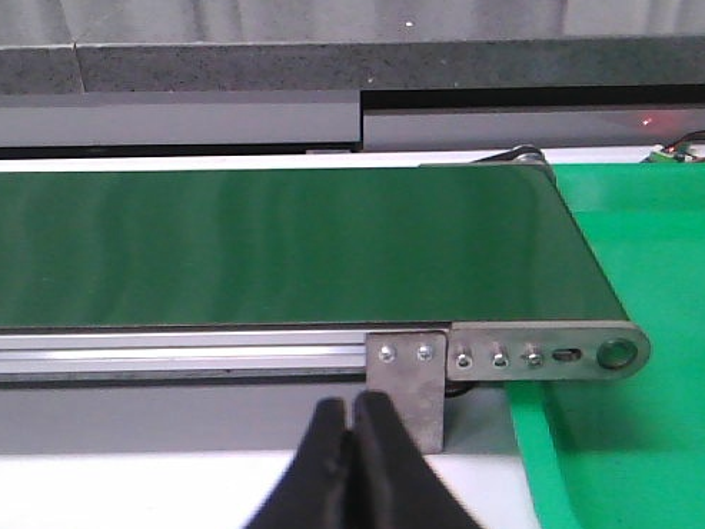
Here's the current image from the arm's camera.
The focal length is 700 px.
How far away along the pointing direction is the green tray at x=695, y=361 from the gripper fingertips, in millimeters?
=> 229 mm forward.
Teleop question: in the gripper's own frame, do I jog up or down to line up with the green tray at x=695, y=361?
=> Move down.
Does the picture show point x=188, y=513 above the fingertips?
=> No.
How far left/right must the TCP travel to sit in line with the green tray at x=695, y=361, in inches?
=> Best guess: 6.9 in right.
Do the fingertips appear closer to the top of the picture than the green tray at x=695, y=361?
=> No.
